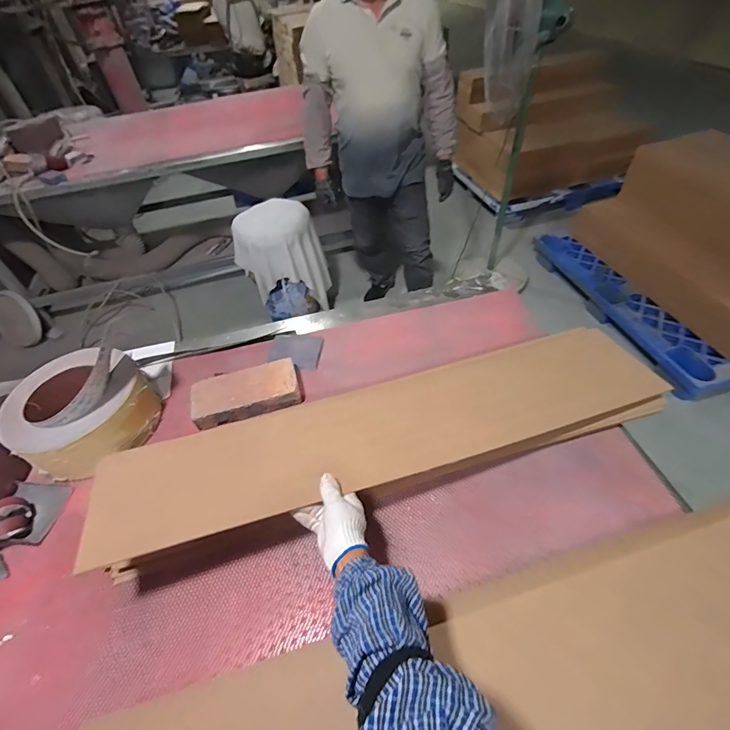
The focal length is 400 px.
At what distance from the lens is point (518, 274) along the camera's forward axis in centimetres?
217.9

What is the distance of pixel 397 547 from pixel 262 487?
243 millimetres

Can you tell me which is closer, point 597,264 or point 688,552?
point 688,552

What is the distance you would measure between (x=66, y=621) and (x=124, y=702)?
0.534 ft

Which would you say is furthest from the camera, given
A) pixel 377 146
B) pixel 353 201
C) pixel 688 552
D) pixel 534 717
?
pixel 353 201

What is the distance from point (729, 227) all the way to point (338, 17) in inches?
67.68

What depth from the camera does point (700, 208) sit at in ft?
5.73

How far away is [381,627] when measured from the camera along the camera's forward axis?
0.38 meters

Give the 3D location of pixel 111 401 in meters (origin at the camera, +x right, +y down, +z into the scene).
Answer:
(-0.478, 0.069, 0.755)

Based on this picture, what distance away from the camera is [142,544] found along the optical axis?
0.55m

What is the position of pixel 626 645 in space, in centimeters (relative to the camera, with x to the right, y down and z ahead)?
(33.6, 36.0, 51.4)

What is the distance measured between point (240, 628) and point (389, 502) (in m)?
0.29

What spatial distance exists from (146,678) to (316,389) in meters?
0.55

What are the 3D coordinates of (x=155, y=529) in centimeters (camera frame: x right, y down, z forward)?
(-29.5, 23.1, 56.3)

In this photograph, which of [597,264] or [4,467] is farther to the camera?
[597,264]

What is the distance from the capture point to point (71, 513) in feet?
2.39

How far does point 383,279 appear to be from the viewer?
218.8 centimetres

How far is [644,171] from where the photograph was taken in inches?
75.52

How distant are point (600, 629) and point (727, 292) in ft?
5.51

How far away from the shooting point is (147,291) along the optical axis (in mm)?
2365

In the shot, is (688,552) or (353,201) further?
(353,201)

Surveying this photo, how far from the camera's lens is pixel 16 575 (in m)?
0.67

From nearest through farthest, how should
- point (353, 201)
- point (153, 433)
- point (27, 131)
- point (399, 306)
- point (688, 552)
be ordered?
point (688, 552) → point (153, 433) → point (399, 306) → point (353, 201) → point (27, 131)
